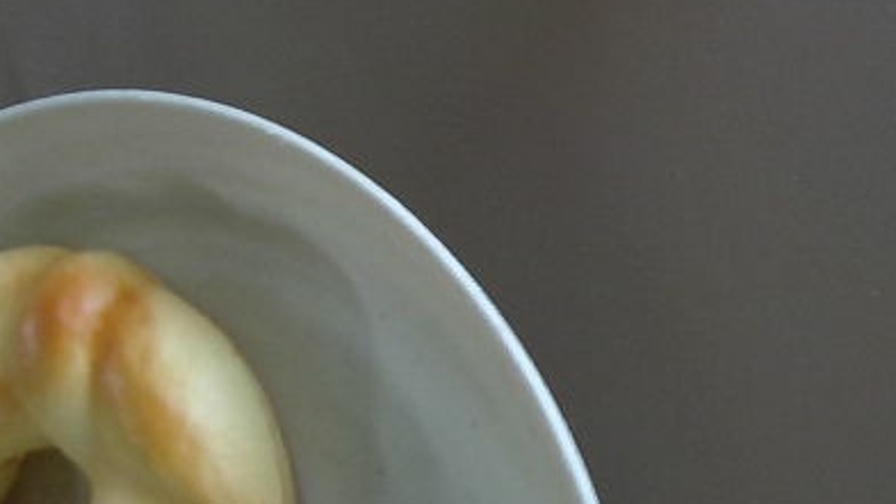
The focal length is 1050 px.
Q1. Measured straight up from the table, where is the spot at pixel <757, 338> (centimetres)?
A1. 0.0

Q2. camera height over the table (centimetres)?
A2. 36.3

